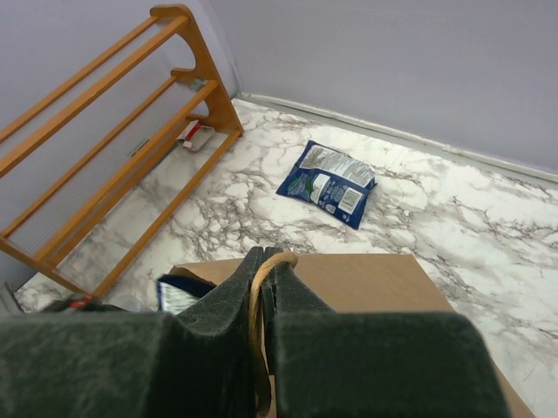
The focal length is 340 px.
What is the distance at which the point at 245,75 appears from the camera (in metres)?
0.93

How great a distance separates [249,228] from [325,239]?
150 millimetres

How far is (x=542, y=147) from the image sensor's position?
0.54 metres

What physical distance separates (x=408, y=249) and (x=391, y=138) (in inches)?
10.48

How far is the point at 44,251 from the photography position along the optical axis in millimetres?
520

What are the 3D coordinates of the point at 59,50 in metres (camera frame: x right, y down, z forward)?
(-0.421, -0.305, 0.646)

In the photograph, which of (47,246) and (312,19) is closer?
(47,246)

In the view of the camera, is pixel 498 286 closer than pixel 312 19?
Yes

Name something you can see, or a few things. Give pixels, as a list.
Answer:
- bag handle [254,323]

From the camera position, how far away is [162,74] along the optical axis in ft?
2.65

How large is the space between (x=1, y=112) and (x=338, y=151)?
0.62m

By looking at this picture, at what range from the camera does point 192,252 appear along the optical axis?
0.66m

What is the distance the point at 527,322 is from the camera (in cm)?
43.1

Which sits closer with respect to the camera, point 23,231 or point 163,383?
point 163,383

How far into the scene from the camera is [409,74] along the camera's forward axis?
603 millimetres

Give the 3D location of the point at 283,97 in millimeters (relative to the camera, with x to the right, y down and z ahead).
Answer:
(8, -292, 888)

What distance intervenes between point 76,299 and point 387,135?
2.074ft

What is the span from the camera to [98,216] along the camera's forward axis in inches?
29.97
